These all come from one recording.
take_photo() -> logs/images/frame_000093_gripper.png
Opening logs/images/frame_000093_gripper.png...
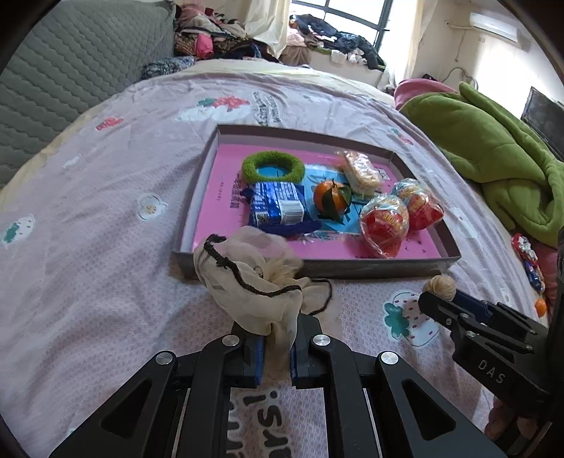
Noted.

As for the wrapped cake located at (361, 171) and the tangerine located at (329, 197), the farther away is the wrapped cake.
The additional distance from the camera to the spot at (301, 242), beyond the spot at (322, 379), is fourteen centimetres.
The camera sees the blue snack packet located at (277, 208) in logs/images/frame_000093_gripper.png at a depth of nineteen centimetres.
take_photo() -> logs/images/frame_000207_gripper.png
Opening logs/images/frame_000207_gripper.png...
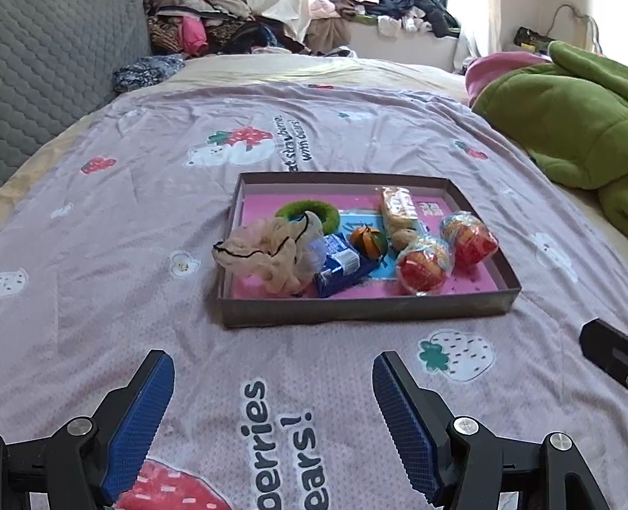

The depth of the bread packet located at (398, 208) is forty-one centimetres.
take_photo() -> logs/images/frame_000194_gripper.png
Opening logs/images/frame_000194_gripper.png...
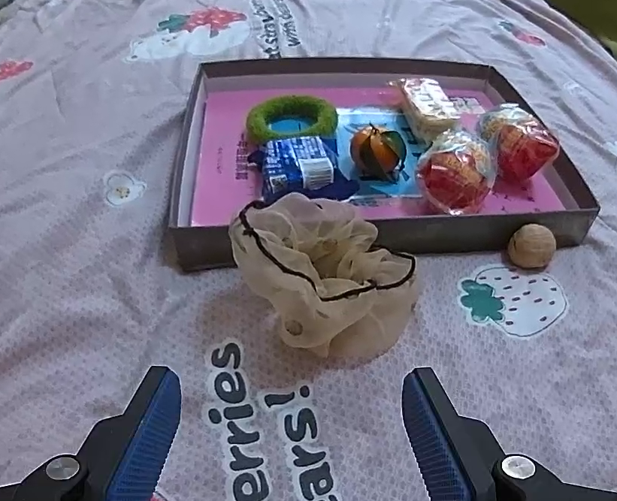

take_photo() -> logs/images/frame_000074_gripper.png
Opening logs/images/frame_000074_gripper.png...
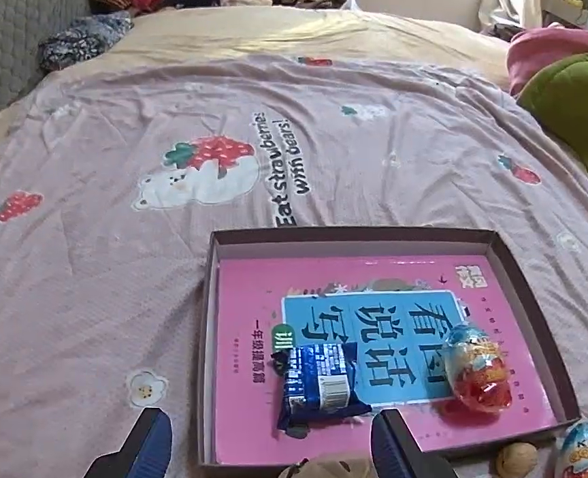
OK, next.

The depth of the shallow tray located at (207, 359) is thirty-one centimetres.
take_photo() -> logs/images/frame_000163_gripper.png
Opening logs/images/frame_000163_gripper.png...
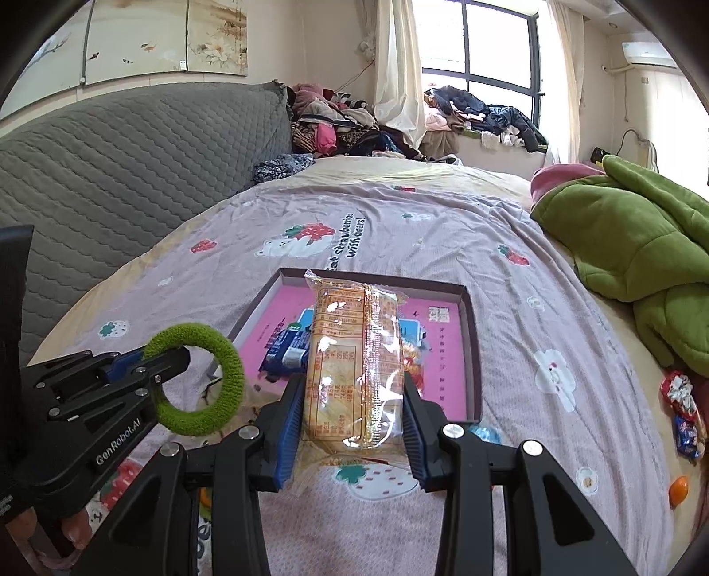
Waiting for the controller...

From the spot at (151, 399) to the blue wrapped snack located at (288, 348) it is twenty-one centimetres.
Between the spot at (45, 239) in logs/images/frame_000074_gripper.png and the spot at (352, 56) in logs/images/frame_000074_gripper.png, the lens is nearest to the spot at (45, 239) in logs/images/frame_000074_gripper.png.
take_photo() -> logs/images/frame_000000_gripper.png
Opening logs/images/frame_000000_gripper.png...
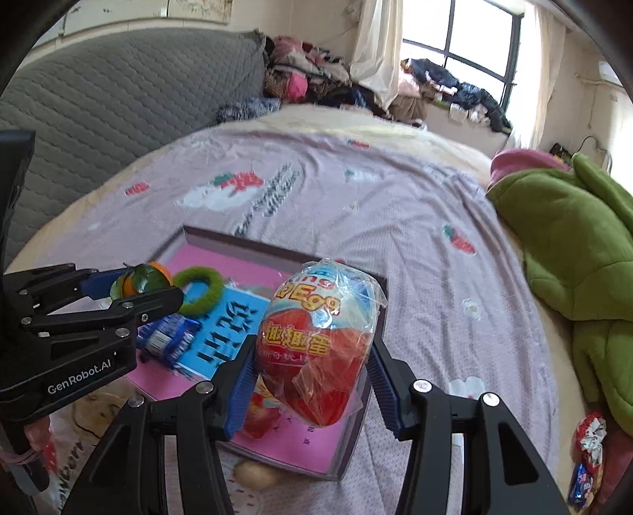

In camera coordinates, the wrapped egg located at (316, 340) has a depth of nine centimetres.
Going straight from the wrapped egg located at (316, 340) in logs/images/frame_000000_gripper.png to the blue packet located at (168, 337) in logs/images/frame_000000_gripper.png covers nineteen centimetres.
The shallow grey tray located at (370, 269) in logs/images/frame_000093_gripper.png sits eighteen centimetres from the camera.
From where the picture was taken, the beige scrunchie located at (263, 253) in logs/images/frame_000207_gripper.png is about twenty-nine centimetres away.
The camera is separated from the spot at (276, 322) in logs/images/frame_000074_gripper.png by thirty-six centimetres.
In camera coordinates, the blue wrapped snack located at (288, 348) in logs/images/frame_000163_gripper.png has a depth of thirty-one centimetres.
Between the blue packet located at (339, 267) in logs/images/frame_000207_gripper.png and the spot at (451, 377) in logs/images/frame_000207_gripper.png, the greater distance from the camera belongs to the blue packet located at (339, 267) in logs/images/frame_000207_gripper.png.
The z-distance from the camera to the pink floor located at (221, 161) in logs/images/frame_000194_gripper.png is thirty-five centimetres.
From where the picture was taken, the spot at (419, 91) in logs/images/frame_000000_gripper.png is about one hundred sixty-seven centimetres away.
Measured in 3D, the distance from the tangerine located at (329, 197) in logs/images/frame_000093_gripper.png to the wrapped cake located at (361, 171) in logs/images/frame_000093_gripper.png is nine centimetres.
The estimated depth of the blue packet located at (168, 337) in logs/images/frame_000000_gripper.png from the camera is twenty-one centimetres.
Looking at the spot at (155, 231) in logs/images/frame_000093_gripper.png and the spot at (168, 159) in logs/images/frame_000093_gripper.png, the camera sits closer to the spot at (155, 231) in logs/images/frame_000093_gripper.png.
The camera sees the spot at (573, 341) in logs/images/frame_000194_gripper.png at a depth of twenty-four centimetres.
